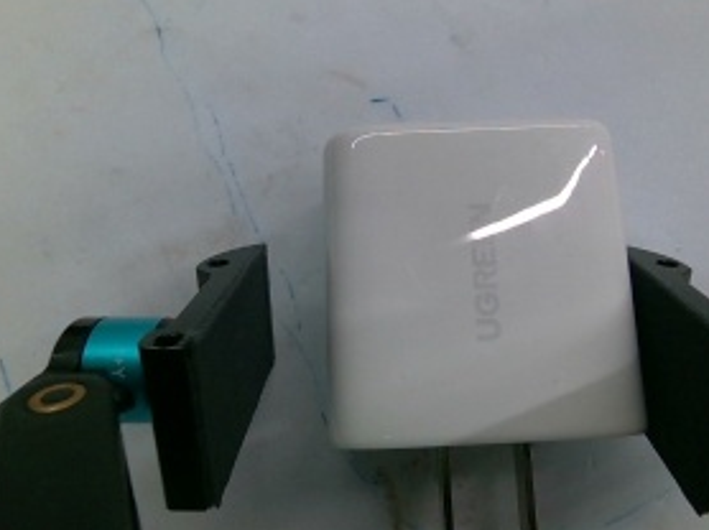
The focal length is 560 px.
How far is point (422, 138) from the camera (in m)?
0.08
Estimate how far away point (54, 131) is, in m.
0.11
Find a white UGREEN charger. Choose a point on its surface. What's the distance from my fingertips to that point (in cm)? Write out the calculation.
Where the fingertips would meet: pixel (437, 287), depth ≈ 11.2 cm
White UGREEN charger: pixel (483, 355), depth ≈ 7.8 cm
Ahead = object depth - fingertip depth = 7.8 - 11.2 = -3.4 cm
Right of the fingertips ≈ 0.4 cm
Down from the fingertips ≈ 0.9 cm
Distance = sqrt(ahead^2 + right^2 + down^2) = sqrt((-3.4)^2 + 0.4^2 + 0.9^2) = 3.5 cm
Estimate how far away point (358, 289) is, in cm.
8.0
